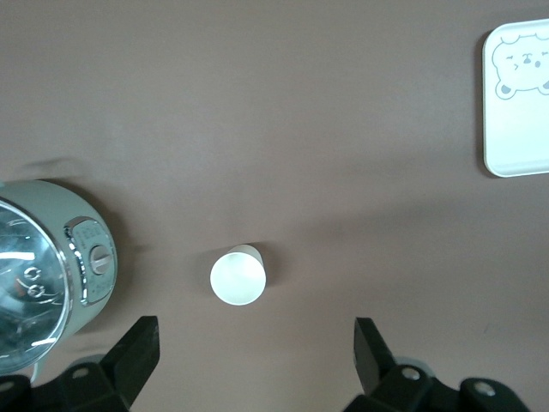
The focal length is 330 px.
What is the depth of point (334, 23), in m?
0.487
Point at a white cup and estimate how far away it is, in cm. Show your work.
Pixel: (237, 276)
Edge pixels: (221, 257), (259, 295)
Span in the image = √((259 - 221)² + (295 - 257)²) = 54 px
True span ≈ 7.6 cm
Depth = focal length × true span / span in the image = 330 × 7.6 / 54 = 46.4 cm
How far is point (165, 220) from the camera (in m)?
0.535
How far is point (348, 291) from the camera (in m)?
0.550
